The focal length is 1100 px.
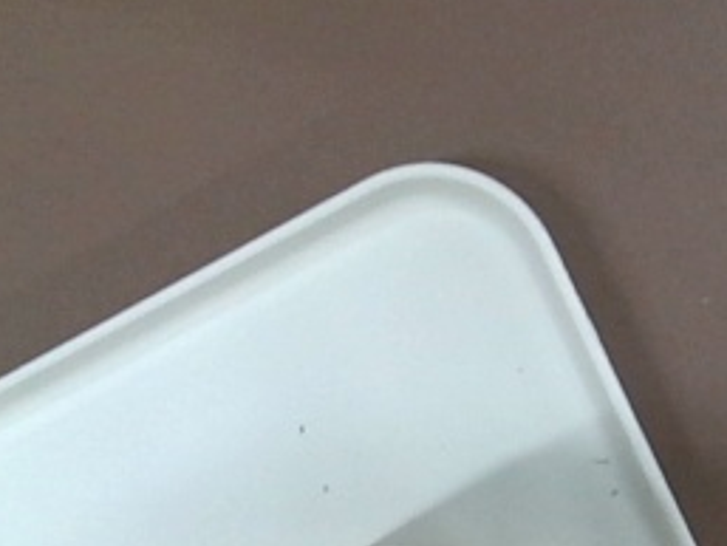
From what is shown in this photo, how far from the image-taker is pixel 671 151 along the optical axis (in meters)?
0.26

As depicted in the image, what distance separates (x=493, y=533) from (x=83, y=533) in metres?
0.11

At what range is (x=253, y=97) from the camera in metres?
0.29

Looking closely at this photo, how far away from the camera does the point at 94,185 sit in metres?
0.30

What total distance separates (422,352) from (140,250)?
80 millimetres

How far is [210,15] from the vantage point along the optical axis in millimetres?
295

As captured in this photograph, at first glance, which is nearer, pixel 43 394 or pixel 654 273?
pixel 654 273

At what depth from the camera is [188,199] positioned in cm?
29.6

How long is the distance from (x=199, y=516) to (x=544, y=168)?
0.13 metres

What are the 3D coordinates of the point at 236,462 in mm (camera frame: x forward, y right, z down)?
(287, -32, 49)

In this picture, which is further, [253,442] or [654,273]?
[253,442]

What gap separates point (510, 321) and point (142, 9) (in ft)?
0.41

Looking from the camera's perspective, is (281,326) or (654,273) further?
(281,326)

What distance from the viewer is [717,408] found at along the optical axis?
9.95 inches

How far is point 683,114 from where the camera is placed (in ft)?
0.85

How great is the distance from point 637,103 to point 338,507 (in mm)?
124

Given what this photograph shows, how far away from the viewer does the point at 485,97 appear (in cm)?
27.3

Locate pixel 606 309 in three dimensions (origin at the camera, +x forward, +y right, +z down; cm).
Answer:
(26.2, 5.9, 0.9)

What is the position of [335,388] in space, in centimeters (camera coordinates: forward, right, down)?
(27.9, -0.7, 3.0)

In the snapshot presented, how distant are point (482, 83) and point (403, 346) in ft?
0.22

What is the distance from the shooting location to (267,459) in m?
0.28
